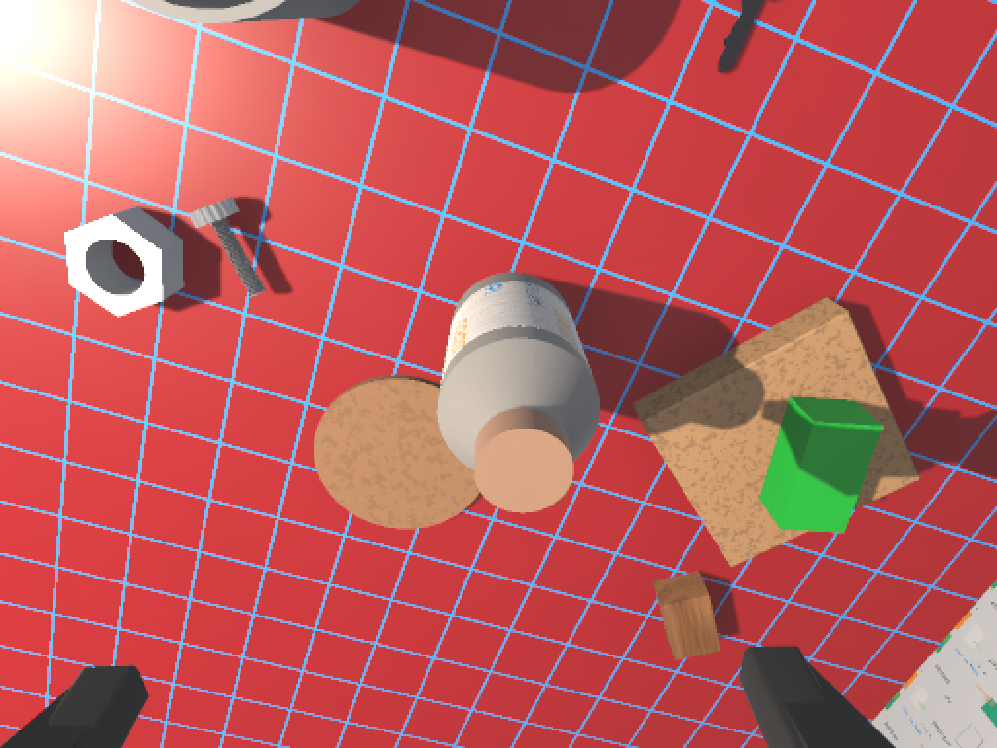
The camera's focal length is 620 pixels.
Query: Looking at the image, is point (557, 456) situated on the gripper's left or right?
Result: I'm going with right.
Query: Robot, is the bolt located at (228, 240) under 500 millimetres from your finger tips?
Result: Yes.
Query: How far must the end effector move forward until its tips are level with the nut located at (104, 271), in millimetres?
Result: Roughly 198 millimetres ahead of the tips.
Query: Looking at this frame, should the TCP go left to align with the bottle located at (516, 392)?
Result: No.
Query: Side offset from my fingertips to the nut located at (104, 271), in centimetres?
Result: Roughly 16.1 centimetres to the left.
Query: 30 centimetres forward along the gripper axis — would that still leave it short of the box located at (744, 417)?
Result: No.
